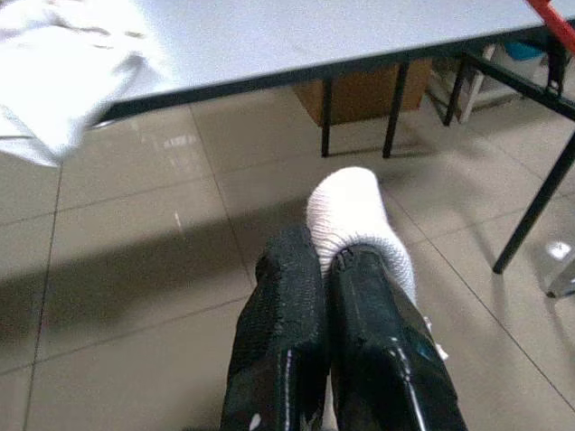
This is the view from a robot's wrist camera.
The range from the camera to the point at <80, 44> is 33.0 cm.
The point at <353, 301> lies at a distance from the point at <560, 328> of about 118.0 cm.
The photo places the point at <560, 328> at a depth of 96.8 cm.
